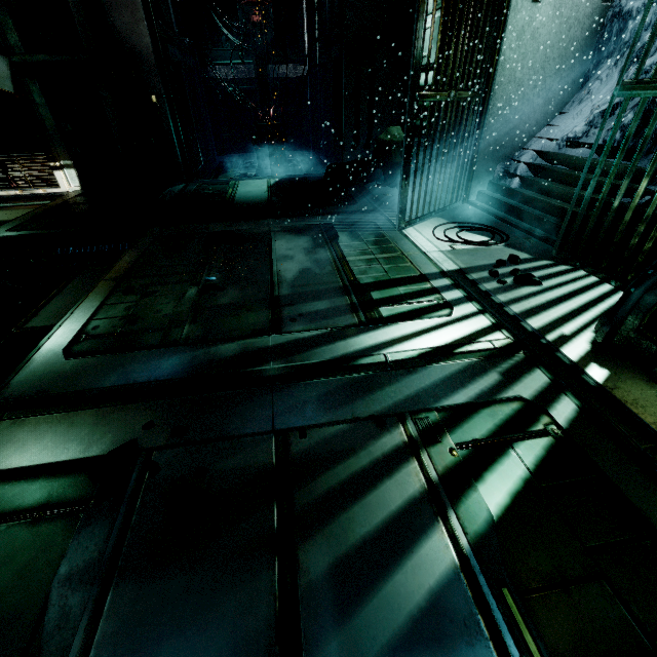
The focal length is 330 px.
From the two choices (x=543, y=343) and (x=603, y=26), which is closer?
(x=543, y=343)

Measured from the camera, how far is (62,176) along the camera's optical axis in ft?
23.8

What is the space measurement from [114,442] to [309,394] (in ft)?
3.58

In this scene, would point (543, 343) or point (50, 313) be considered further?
point (50, 313)

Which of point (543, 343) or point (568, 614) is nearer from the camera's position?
point (568, 614)

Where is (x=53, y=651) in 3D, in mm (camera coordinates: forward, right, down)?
(1093, -913, 1074)

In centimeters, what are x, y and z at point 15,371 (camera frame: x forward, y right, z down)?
(228, -217, 30)

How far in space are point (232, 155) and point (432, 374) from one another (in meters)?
11.2

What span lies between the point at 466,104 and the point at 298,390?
14.9ft

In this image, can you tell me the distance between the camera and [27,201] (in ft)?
21.8

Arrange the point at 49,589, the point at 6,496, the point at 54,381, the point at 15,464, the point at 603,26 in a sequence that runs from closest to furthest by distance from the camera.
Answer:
the point at 49,589 < the point at 6,496 < the point at 15,464 < the point at 54,381 < the point at 603,26

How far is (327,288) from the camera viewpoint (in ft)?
10.3

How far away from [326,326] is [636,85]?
314cm

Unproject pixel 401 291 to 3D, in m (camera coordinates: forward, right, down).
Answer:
(3.09, 0.69, -0.35)

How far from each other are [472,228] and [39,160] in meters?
8.90

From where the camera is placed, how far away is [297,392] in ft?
6.72

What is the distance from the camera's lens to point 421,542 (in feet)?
4.37

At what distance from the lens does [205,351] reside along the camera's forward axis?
2.41 metres

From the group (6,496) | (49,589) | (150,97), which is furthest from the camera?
(150,97)

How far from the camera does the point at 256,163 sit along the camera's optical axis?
10570mm

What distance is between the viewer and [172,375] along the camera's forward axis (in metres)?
2.21

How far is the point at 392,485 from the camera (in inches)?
60.3

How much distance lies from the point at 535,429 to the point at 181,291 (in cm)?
306
